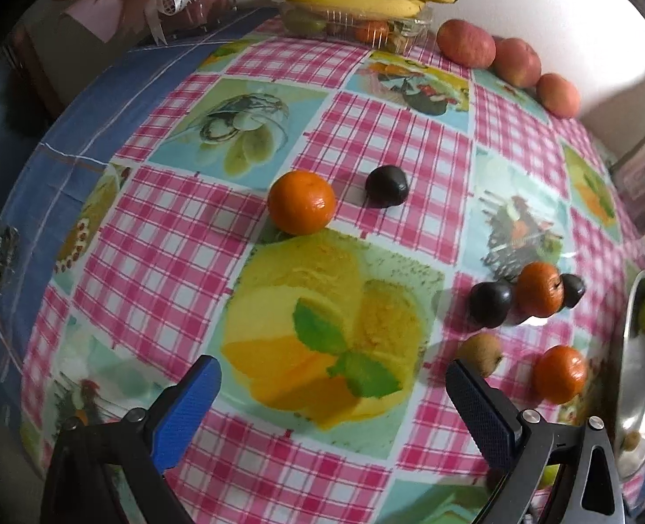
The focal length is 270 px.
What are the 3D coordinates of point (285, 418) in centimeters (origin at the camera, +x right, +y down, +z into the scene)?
(-2.0, 8.1, 12.3)

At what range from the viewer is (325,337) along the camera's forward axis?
0.139 m

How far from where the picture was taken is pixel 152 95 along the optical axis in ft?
0.697

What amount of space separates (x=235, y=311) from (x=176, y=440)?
8.4 cm

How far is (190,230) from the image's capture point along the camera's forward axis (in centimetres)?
15.8

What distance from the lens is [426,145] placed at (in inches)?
7.30

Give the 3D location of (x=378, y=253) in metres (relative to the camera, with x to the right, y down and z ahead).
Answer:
(0.033, -0.005, 0.156)

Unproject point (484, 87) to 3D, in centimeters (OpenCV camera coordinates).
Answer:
(18.9, -21.3, 23.0)

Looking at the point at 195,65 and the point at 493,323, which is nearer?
the point at 493,323

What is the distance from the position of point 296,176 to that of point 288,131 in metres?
0.075

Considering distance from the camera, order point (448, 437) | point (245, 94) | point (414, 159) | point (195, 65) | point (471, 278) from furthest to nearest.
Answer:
point (195, 65) → point (245, 94) → point (414, 159) → point (471, 278) → point (448, 437)

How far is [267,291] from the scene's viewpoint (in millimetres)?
146

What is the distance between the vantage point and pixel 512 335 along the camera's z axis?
5.54 inches

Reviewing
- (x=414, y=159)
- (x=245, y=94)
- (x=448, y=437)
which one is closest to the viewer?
(x=448, y=437)

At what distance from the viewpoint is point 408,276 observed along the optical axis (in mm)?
152

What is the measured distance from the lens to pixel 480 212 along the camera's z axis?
0.555ft

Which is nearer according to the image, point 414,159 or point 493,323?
point 493,323

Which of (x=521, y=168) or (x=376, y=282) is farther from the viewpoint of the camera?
(x=521, y=168)

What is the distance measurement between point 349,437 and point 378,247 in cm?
10.8

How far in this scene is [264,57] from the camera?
223 millimetres

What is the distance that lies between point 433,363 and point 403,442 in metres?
0.048

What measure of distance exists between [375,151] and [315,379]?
156mm

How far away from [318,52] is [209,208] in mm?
214
